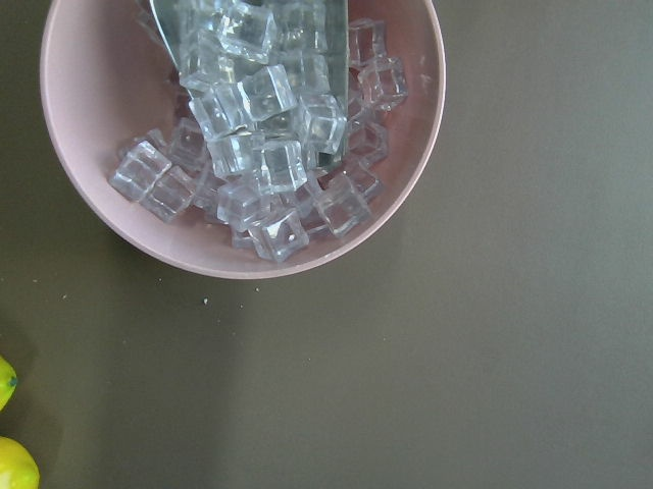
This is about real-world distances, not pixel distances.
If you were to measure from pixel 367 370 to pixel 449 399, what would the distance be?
0.06m

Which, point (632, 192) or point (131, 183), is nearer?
point (131, 183)

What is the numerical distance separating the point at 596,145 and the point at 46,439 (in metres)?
0.44

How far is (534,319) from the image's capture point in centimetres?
33.7

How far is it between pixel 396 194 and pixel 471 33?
0.531 ft

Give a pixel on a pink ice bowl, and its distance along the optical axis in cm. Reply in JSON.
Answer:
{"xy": [245, 133], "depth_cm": 24.5}

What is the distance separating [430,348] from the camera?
1.105 ft

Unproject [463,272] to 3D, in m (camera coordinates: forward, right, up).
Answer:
(0.335, 0.097, -0.021)

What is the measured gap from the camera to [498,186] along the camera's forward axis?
333mm

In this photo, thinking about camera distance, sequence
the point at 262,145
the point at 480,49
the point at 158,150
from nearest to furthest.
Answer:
1. the point at 262,145
2. the point at 158,150
3. the point at 480,49

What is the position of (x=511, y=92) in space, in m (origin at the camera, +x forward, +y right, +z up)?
(0.331, 0.129, 0.106)

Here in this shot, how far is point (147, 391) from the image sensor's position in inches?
13.21

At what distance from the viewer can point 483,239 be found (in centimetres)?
33.4

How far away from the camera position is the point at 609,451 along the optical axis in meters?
0.34

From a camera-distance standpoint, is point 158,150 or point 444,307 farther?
point 444,307

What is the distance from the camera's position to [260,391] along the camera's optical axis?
0.34m

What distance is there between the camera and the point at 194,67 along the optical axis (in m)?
0.24

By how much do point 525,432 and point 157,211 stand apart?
295 millimetres
